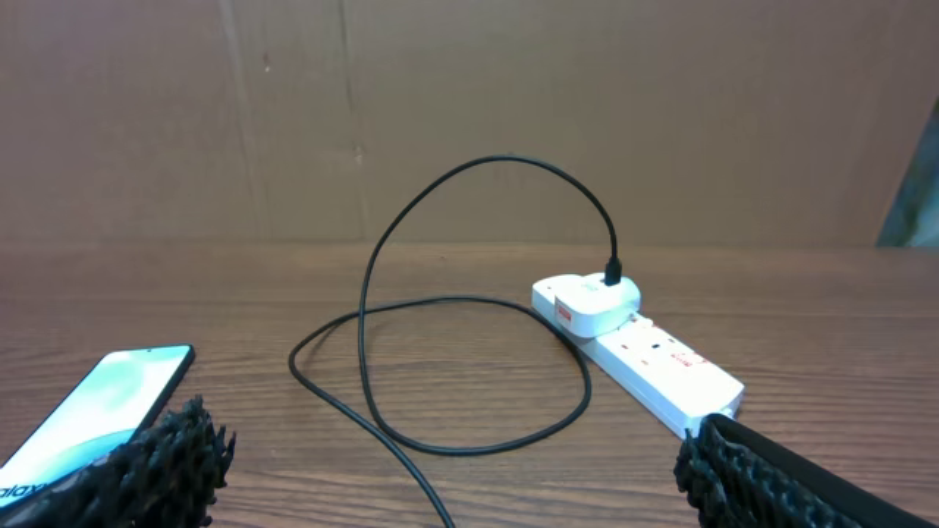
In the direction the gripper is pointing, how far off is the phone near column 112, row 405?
The phone near column 112, row 405: 20.4 centimeters.
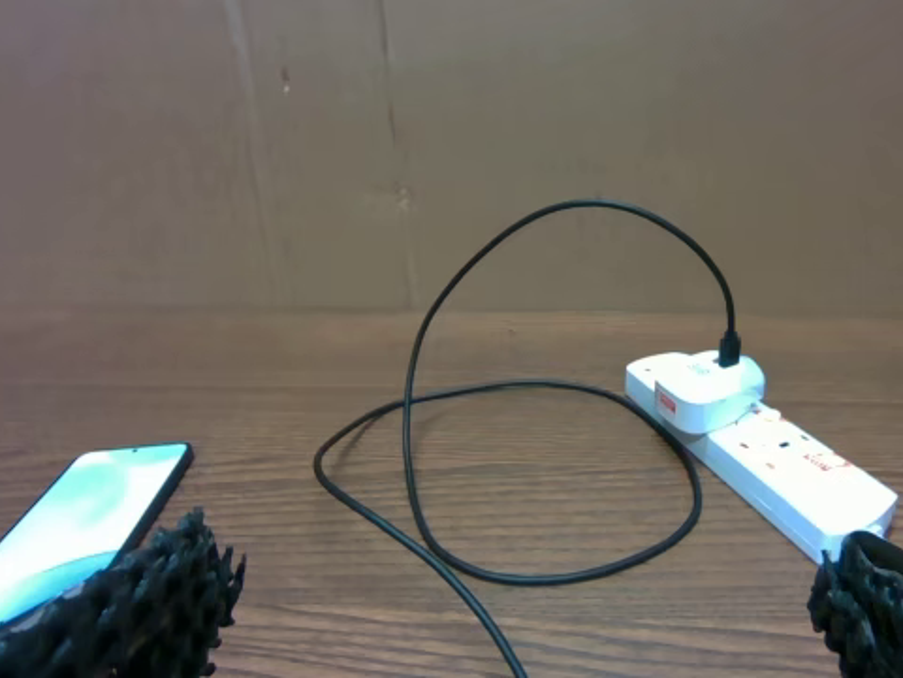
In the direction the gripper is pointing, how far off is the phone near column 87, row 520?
The phone near column 87, row 520: 20.4 centimeters.
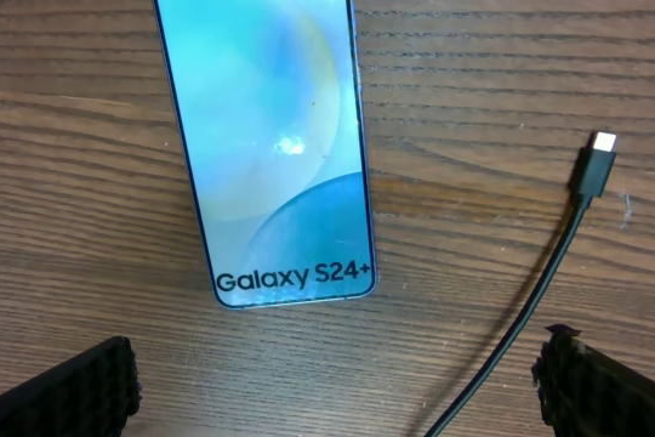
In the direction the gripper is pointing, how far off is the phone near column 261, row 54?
The phone near column 261, row 54: 9.4 centimeters.
